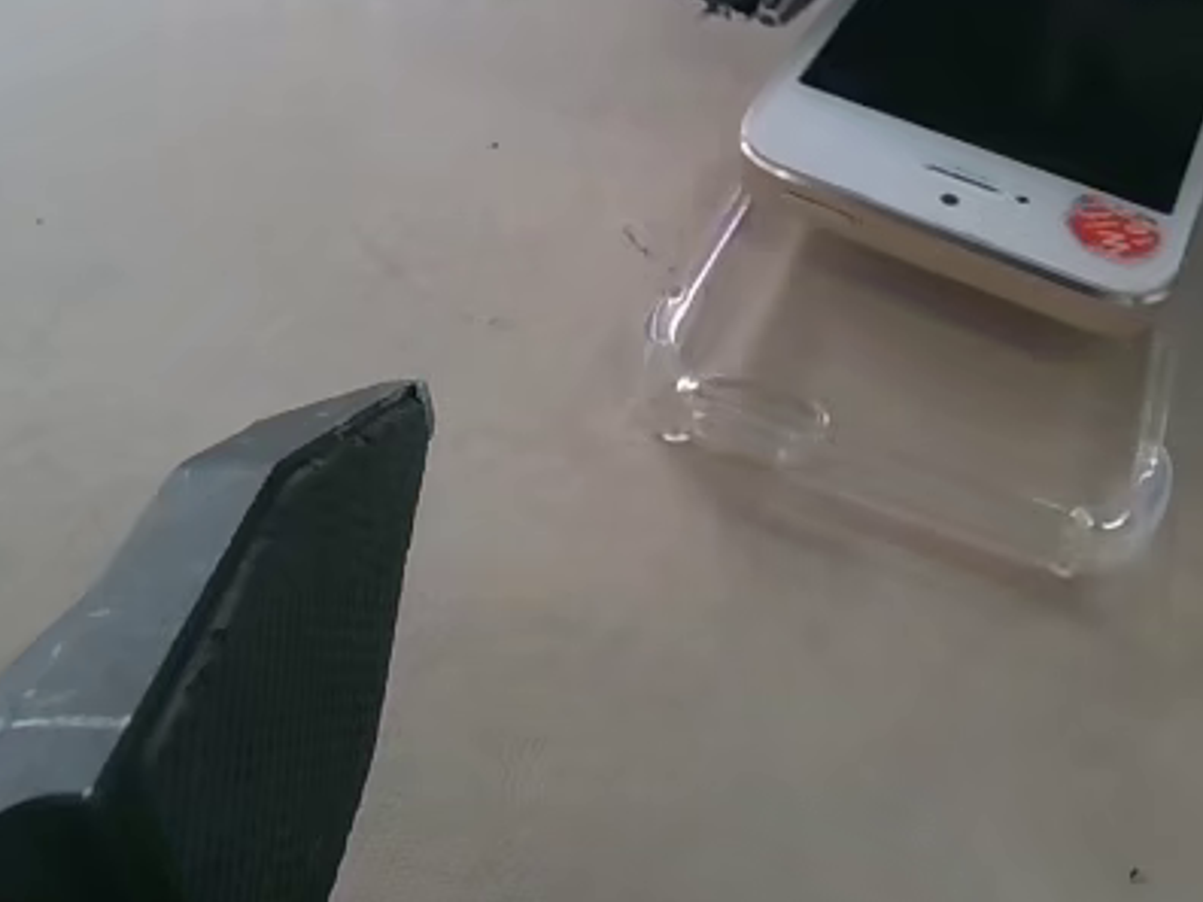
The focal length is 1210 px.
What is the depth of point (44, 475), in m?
0.133
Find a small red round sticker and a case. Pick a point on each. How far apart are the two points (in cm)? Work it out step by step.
Small red round sticker: at (1116, 229), depth ≈ 14.7 cm
Case: at (946, 411), depth ≈ 14.9 cm
Difference across the image ≈ 3.1 cm
Depth difference = 14.9 - 14.7 = 0.2 cm
Straight-line distance = √(difference across the image² + depth difference²) = √(3.1² + 0.2²) = 3.1 cm
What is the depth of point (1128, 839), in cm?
11.6
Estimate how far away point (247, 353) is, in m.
0.146
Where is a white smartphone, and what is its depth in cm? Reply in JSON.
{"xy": [1000, 107], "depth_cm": 15.9}
